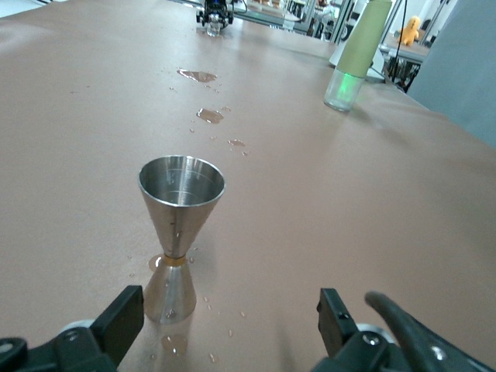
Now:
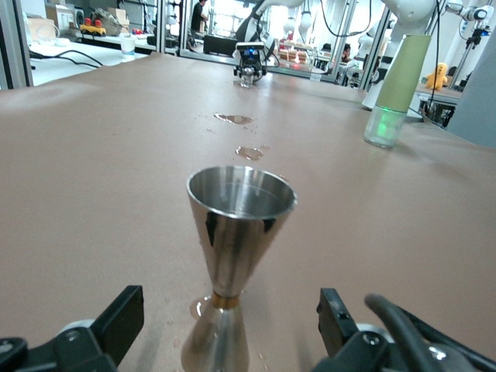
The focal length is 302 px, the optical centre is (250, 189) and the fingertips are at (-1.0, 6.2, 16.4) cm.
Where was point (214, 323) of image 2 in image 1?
[165, 276]
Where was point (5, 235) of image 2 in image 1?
out of view
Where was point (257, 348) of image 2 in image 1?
[203, 293]
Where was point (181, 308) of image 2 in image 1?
[141, 263]
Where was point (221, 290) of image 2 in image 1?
[169, 253]
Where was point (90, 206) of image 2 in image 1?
[53, 171]
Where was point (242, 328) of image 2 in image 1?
[190, 279]
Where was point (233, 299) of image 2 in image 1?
[180, 259]
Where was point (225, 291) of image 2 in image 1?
[172, 253]
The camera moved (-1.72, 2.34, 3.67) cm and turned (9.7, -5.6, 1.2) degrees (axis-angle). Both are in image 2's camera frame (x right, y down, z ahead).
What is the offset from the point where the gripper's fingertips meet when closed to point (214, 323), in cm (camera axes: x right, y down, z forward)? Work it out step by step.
Same point in image 1: (165, 276)
Lens distortion: small
Corrected for the turn = (165, 276) rotated by (-9.7, 5.6, -1.2) degrees = (194, 334)
Disparity in x = 194 − 214 = -20 px
Pixels from centre = 194 − 250 = -56 px
Depth = (focal length × move right − pixels from centre × move ahead) / disparity = (302 × (-1.72) − (-56) × 3.67) / (-20) = (-519.44 − (-205.52)) / (-20) = -313.92 / (-20) = 15.7 cm
Right of the camera = (x − centre x) × depth / focal length = (214 − 250) × 15.7 / 302 = -1.9 cm
Down from the camera = (y − centre y) × depth / focal length = (323 − 189) × 15.7 / 302 = 7.0 cm
Offset = (right, down, depth) − fingertips = (-1.9, 7.0, 15.7) − (-1.0, 6.2, 16.4) = (-0.9, 0.8, -0.7) cm
Between the fingers? yes
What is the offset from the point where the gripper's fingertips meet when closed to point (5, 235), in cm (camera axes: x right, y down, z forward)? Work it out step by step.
Same point in image 1: out of view, so can't triangulate
Depth by eye ≈ 24.6 cm
Right of the camera ≈ -20.3 cm
Down from the camera ≈ 3.8 cm
Offset = (right, down, depth) − fingertips = (-20.3, 3.8, 24.6) − (-1.0, 6.2, 16.4) = (-19.3, -2.4, 8.2) cm
Between the fingers? no
